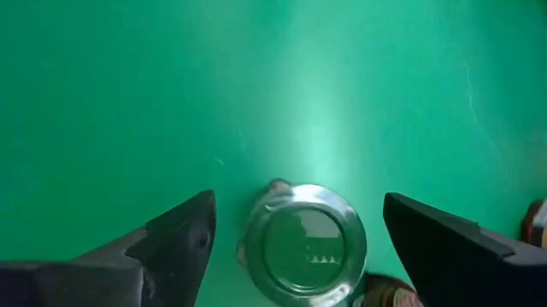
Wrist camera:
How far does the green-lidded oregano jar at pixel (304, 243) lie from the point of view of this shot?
roughly 9.6cm

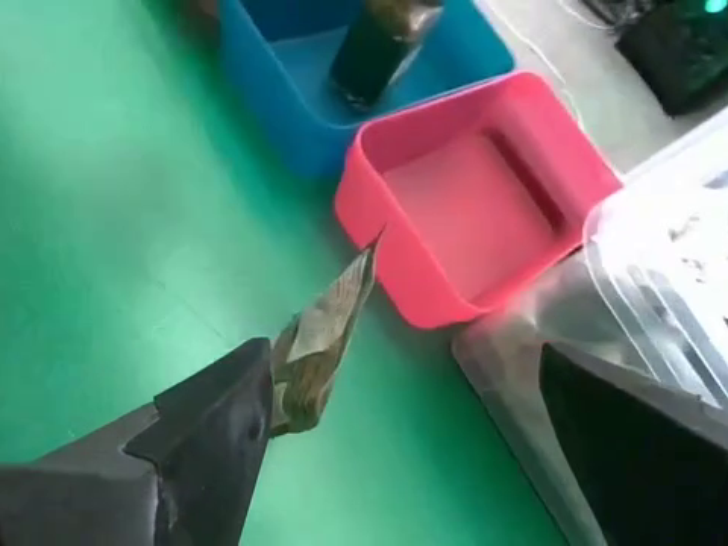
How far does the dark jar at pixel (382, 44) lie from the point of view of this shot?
roughly 31.7cm

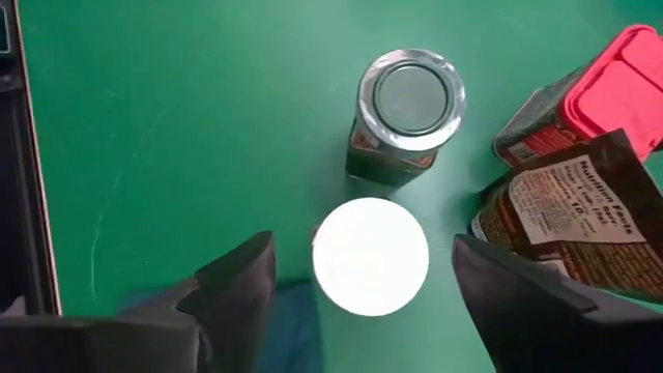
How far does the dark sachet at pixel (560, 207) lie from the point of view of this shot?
roughly 15.4cm

